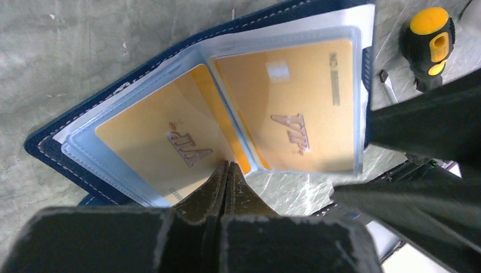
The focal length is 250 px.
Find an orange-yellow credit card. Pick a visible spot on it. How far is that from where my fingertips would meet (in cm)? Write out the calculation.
Where the fingertips would meet: pixel (229, 166), depth: about 14.9 cm
Orange-yellow credit card: pixel (171, 136), depth: about 11.7 cm
Ahead = object depth - fingertip depth = 11.7 - 14.9 = -3.2 cm
Right of the fingertips: about -2.7 cm
Down from the fingertips: about -1.8 cm
Straight-line distance = sqrt(ahead^2 + right^2 + down^2) = sqrt((-3.2)^2 + (-2.7)^2 + (-1.8)^2) = 4.6 cm
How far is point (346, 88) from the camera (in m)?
0.10
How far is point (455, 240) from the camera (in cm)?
11.9
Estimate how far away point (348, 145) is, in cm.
12.1
